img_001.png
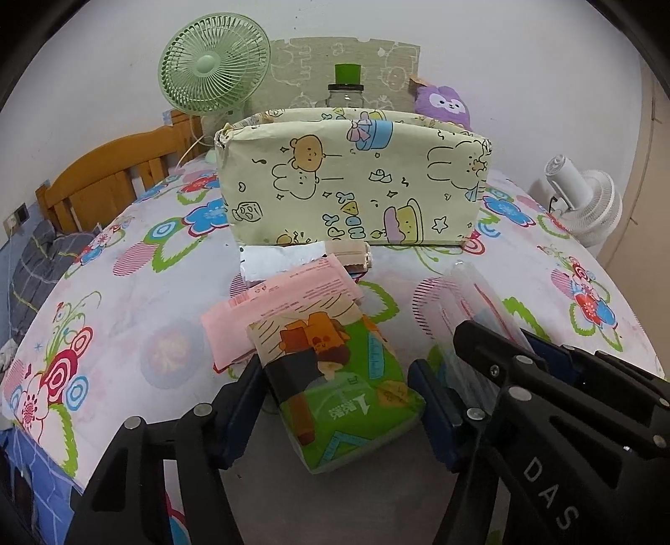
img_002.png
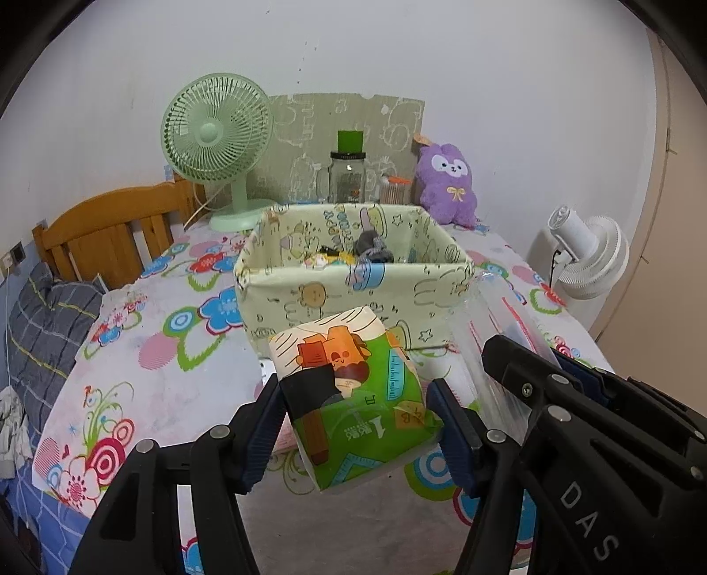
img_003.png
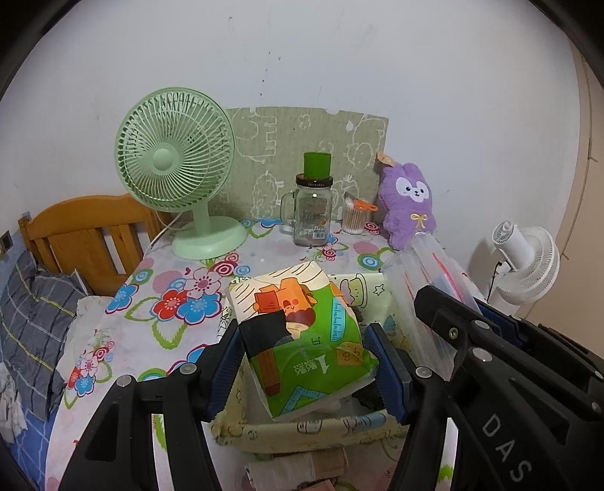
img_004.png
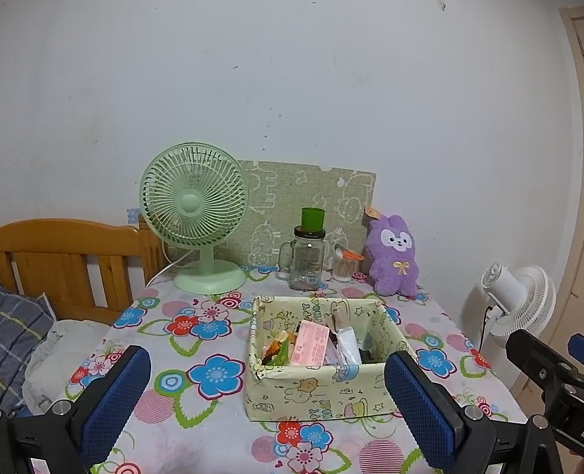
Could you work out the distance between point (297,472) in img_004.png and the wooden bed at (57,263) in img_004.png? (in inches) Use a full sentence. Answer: distance from point (297,472) in img_004.png to the wooden bed at (57,263) in img_004.png is roughly 36.7 inches
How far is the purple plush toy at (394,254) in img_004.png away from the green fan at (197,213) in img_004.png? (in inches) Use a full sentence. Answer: The distance from the purple plush toy at (394,254) in img_004.png to the green fan at (197,213) in img_004.png is 18.3 inches.
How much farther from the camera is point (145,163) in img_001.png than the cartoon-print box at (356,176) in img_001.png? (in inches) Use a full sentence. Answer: The range offset of point (145,163) in img_001.png beyond the cartoon-print box at (356,176) in img_001.png is 14.6 inches.
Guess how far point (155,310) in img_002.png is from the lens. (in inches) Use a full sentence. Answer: The image puts point (155,310) in img_002.png at a depth of 11.6 inches.
